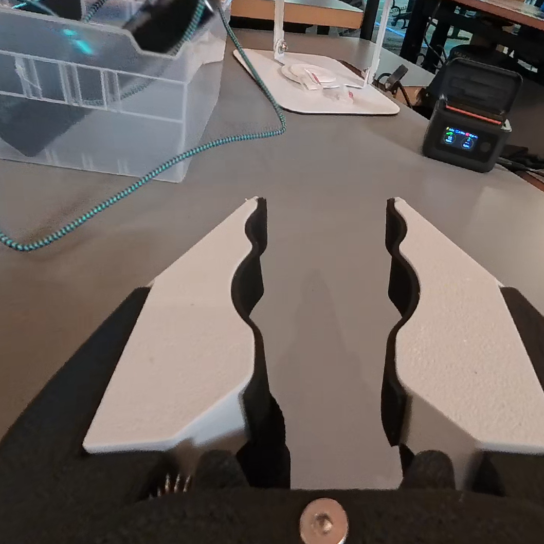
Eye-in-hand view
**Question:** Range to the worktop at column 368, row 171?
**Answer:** 36.5 centimeters

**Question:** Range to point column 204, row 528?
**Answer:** 5.4 centimeters

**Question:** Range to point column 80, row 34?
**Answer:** 23.9 centimeters

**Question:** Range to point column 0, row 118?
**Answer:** 28.4 centimeters

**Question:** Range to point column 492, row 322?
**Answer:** 8.0 centimeters

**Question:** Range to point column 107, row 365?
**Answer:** 8.2 centimeters

